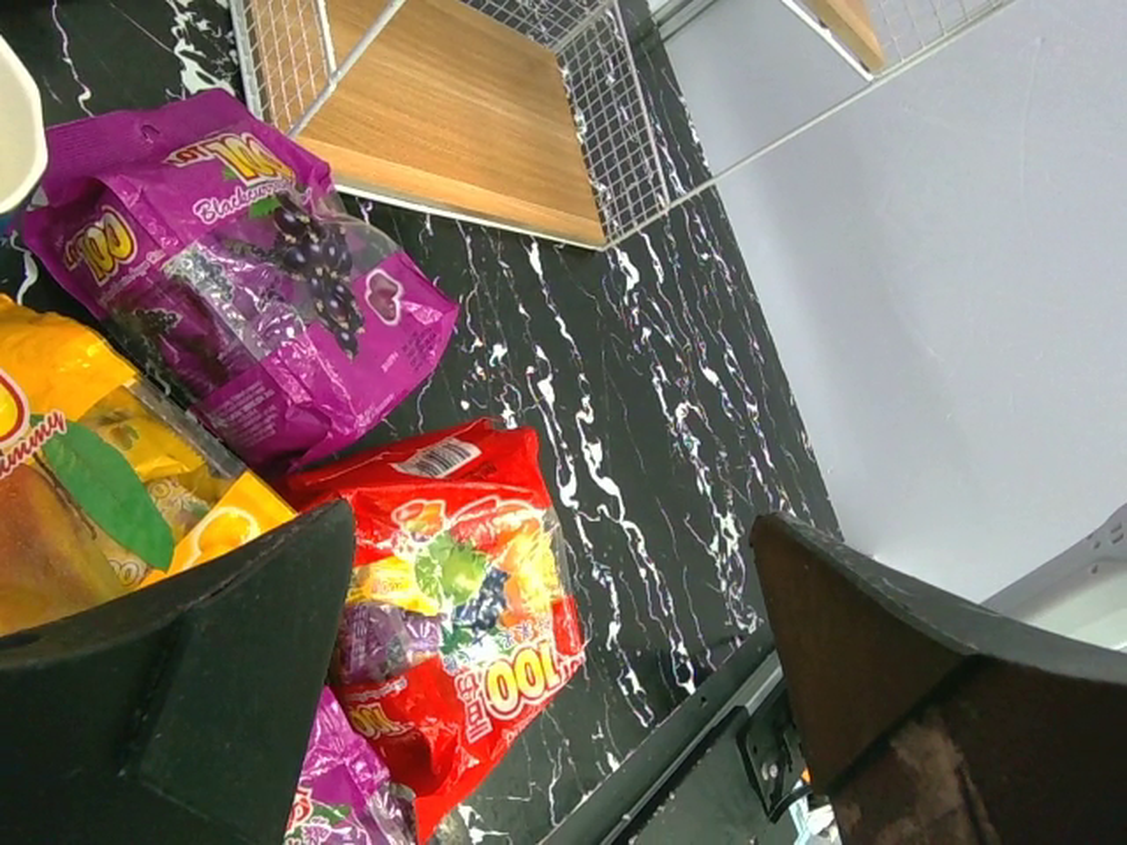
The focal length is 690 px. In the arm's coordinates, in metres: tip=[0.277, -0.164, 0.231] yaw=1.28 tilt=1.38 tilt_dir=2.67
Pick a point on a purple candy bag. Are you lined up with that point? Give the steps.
Purple candy bag: pixel (346, 801)
Going straight down, the gripper lands at: (199, 624)
Gap right in the image ≈ 0.058 m
Gap up in the image ≈ -0.066 m
Image right, in the arm's axes = (cos(yaw), sin(yaw)) = (cos(1.28), sin(1.28)) = (0.287, 0.958)
Image up, in the arm's axes = (-sin(yaw), cos(yaw)) = (-0.958, 0.287)
Move = gap right × image right + gap up × image up = 0.058 × (0.287, 0.958) + (-0.066) × (-0.958, 0.287) = (0.080, 0.037) m
Target = tip + move = (0.277, -0.164) + (0.080, 0.037) = (0.357, -0.127) m
Length of the move = √(0.080² + 0.037²) = 0.088 m
Lined up (within 0.02 m)? 0.088 ≥ 0.02, so no
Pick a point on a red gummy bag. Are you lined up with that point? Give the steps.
Red gummy bag: pixel (460, 641)
Going straight down, the gripper lands at: (199, 624)
Gap right in the image ≈ 0.103 m
Gap up in the image ≈ 0.001 m
Image right, in the arm's axes = (cos(yaw), sin(yaw)) = (cos(1.28), sin(1.28)) = (0.287, 0.958)
Image up, in the arm's axes = (-sin(yaw), cos(yaw)) = (-0.958, 0.287)
Move = gap right × image right + gap up × image up = 0.103 × (0.287, 0.958) + 0.001 × (-0.958, 0.287) = (0.029, 0.099) m
Target = tip + move = (0.277, -0.164) + (0.029, 0.099) = (0.306, -0.065) m
Length of the move = √(0.029² + 0.099²) = 0.103 m
Lined up (within 0.02 m)? 0.103 ≥ 0.02, so no
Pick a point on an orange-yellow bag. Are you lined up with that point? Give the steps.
Orange-yellow bag: pixel (124, 493)
Going straight down, the gripper lands at: (199, 624)
Gap right in the image ≈ -0.052 m
Gap up in the image ≈ 0.028 m
Image right, in the arm's axes = (cos(yaw), sin(yaw)) = (cos(1.28), sin(1.28)) = (0.287, 0.958)
Image up, in the arm's axes = (-sin(yaw), cos(yaw)) = (-0.958, 0.287)
Move = gap right × image right + gap up × image up = -0.052 × (0.287, 0.958) + 0.028 × (-0.958, 0.287) = (-0.042, -0.042) m
Target = tip + move = (0.277, -0.164) + (-0.042, -0.042) = (0.235, -0.206) m
Length of the move = √((-0.042)² + (-0.042)²) = 0.059 m
Lined up (within 0.02 m)? 0.059 ≥ 0.02, so no
